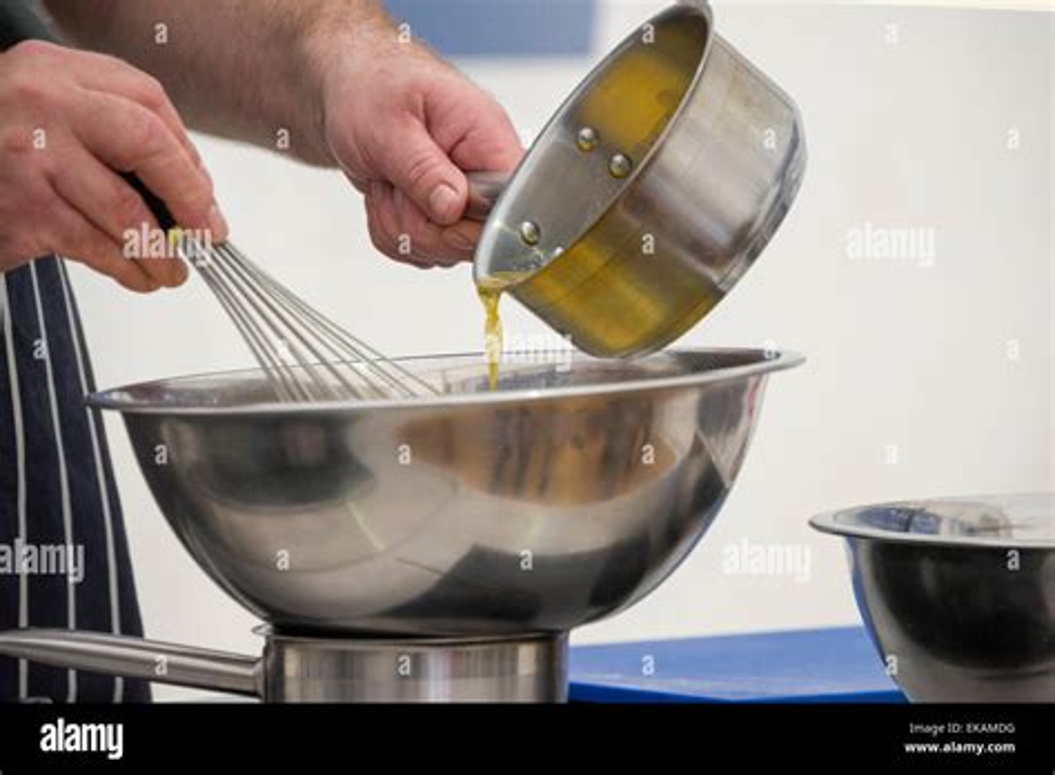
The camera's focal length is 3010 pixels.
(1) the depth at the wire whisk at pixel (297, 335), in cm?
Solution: 143.4 cm
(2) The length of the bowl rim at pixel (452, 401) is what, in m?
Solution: 0.305 m
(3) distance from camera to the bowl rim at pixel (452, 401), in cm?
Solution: 120.4 cm
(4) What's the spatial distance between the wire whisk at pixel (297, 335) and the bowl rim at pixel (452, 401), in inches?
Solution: 9.6 in
